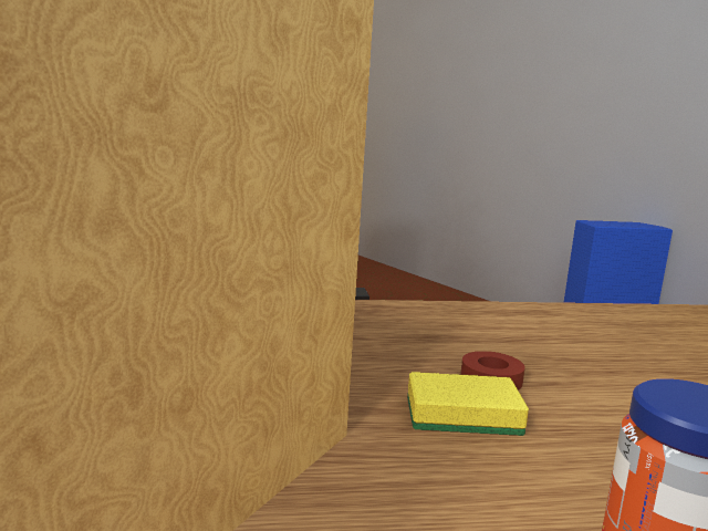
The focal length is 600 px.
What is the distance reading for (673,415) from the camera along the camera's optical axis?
0.276 metres

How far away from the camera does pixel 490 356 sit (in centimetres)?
64.1

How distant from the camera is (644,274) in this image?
251.6cm

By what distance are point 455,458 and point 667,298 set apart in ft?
7.963

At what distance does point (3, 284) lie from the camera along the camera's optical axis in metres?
0.222

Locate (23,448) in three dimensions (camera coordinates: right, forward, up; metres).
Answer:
(-0.133, 0.241, -0.074)

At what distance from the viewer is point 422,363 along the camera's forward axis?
2.167 feet

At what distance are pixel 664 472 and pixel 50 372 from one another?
27.3 centimetres

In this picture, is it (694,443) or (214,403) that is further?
(214,403)

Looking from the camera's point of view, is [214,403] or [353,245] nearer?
[214,403]

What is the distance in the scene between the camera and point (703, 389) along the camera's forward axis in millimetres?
306

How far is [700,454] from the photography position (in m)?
0.267

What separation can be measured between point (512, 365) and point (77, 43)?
51.0 centimetres

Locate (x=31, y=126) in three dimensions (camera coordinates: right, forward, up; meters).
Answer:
(-0.119, 0.221, 0.051)

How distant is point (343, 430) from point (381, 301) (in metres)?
0.393

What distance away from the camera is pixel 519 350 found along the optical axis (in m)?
0.718

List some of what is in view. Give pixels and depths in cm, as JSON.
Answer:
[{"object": "sponge", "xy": [466, 404], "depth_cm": 51.2}]

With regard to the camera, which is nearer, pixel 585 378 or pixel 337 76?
pixel 337 76
